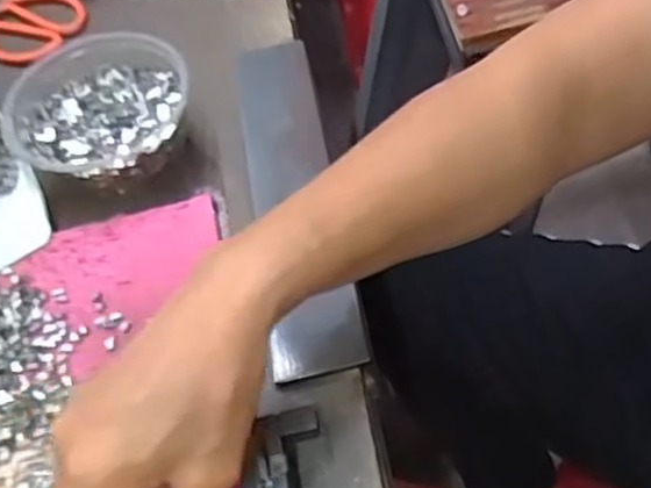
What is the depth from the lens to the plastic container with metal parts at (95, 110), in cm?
47.0
